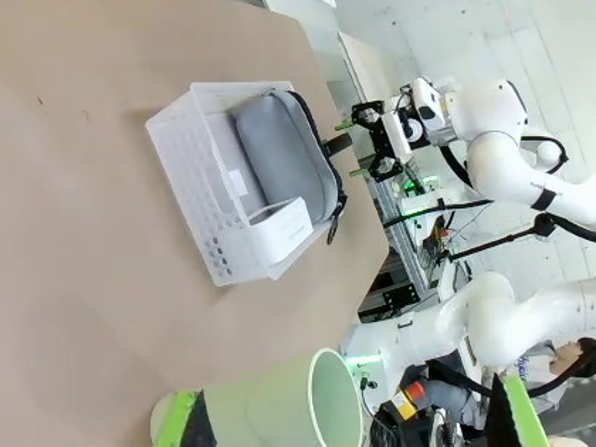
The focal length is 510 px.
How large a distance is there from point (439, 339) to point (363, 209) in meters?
0.34

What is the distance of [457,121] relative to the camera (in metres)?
0.81

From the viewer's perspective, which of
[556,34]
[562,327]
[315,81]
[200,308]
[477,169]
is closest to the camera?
[200,308]

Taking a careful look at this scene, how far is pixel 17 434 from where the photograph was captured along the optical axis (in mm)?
285

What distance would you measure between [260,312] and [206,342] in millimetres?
123

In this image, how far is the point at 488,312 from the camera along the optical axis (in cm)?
96.7

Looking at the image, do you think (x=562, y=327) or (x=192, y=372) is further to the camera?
(x=562, y=327)

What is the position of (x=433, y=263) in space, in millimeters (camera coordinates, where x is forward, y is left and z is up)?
(2438, -662, -190)

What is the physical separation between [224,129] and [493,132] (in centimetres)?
44.4

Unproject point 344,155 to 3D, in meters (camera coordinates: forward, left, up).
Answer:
(1.152, -0.104, 0.155)

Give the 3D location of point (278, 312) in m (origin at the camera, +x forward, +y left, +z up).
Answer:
(0.653, 0.025, -0.115)

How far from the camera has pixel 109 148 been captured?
46.5 centimetres

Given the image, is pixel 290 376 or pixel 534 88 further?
pixel 534 88

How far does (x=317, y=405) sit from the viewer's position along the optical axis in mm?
403

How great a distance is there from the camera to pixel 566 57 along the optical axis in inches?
119.71

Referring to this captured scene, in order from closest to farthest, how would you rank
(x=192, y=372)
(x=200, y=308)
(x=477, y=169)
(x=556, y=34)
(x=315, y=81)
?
(x=192, y=372)
(x=200, y=308)
(x=477, y=169)
(x=315, y=81)
(x=556, y=34)

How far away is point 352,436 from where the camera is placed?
0.38 meters

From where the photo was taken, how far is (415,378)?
1297 millimetres

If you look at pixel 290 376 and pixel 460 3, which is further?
pixel 460 3

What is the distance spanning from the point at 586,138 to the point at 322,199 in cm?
317.4

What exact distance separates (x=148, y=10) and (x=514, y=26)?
10.545ft

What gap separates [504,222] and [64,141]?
346.1 cm

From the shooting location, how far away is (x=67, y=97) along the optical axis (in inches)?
16.93
